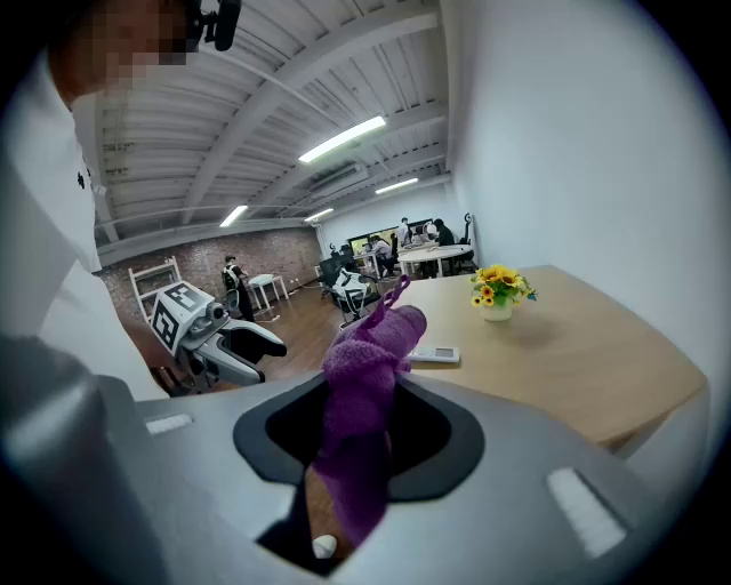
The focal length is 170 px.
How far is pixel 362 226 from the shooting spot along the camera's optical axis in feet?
16.960

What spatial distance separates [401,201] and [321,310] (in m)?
3.803

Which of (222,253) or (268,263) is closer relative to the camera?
(222,253)

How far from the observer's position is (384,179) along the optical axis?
14.499ft

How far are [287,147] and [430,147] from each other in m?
2.974

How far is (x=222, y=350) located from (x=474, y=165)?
107.64 inches

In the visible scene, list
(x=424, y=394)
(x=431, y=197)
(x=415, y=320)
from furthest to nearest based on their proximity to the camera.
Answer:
(x=431, y=197) → (x=415, y=320) → (x=424, y=394)

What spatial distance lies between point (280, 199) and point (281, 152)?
1877 millimetres

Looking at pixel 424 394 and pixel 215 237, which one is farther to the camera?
pixel 215 237

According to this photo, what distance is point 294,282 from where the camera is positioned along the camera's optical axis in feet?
17.599

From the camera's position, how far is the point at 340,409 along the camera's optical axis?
0.078 metres

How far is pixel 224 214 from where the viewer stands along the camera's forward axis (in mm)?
3301

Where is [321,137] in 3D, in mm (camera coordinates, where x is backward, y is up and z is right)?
(-2166, 2374, -685)

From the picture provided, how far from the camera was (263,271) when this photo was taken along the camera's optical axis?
4.549 m

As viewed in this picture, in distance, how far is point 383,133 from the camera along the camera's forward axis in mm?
1945

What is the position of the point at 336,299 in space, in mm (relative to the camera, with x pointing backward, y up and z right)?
(-1859, -132, -312)

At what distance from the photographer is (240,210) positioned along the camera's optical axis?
2.755 metres
